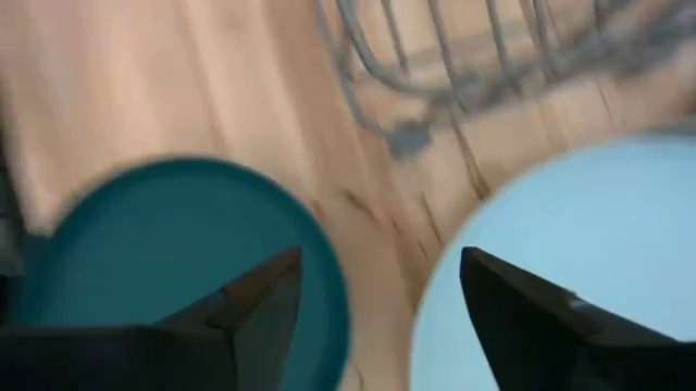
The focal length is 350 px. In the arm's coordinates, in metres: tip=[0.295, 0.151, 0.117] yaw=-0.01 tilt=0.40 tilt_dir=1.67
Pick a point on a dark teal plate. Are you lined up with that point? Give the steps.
Dark teal plate: at (163, 239)
Going straight down, the gripper lands at: (374, 230)
Error right in the image ~ -0.143 m
Error up in the image ~ -0.006 m
Image right, in the arm's axes = (cos(yaw), sin(yaw)) = (cos(-0.01), sin(-0.01)) = (1.000, -0.010)
Image up, in the arm's axes = (-sin(yaw), cos(yaw)) = (0.010, 1.000)
Move = error right * image right + error up * image up = -0.143 * (1.000, -0.010) + (-0.006) * (0.010, 1.000) = (-0.143, -0.005) m
Target = tip + move = (0.295, 0.151) + (-0.143, -0.005) = (0.152, 0.146) m
Length of the move = sqrt((-0.143)**2 + (-0.005)**2) = 0.143 m
Lined up (within 0.02 m)? 0.143 >= 0.02, so no
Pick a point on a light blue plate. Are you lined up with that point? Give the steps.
Light blue plate: at (566, 227)
Going straight down, the gripper lands at: (374, 230)
Error right in the image ~ 0.130 m
Error up in the image ~ 0.002 m
Image right, in the arm's axes = (cos(yaw), sin(yaw)) = (cos(-0.01), sin(-0.01)) = (1.000, -0.010)
Image up, in the arm's axes = (-sin(yaw), cos(yaw)) = (0.010, 1.000)
Move = error right * image right + error up * image up = 0.130 * (1.000, -0.010) + 0.002 * (0.010, 1.000) = (0.130, 0.001) m
Target = tip + move = (0.295, 0.151) + (0.130, 0.001) = (0.425, 0.152) m
Length of the move = sqrt(0.130**2 + 0.001**2) = 0.130 m
Lined up (within 0.02 m)? 0.130 >= 0.02, so no
